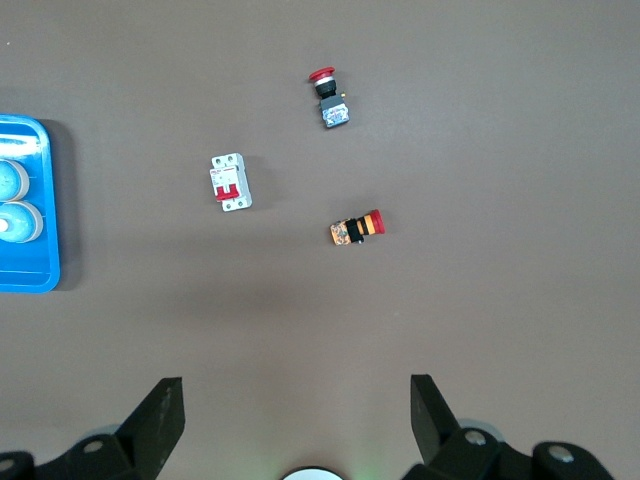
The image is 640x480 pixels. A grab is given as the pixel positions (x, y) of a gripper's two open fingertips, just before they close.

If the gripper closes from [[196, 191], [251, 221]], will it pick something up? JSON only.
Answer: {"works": false, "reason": "slips"}

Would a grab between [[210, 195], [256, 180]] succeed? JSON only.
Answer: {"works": true}

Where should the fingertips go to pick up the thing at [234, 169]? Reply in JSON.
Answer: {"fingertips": [[205, 170], [260, 202]]}

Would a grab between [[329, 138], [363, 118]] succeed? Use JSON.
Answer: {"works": false, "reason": "slips"}

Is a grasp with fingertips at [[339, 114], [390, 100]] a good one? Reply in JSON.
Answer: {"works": false, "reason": "finger_hits_object"}

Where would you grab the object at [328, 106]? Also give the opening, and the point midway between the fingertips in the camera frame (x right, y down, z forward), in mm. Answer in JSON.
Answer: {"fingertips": [[312, 106], [347, 93]], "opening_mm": 54, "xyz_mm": [11, -204, 557]}

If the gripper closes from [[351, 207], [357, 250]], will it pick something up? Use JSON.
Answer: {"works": true}

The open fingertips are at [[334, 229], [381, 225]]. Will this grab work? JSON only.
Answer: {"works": false, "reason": "finger_hits_object"}

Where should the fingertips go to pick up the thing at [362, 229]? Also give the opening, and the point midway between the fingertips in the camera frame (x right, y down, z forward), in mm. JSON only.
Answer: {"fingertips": [[350, 210], [362, 245]], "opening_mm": 57, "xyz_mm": [53, -20, 590]}

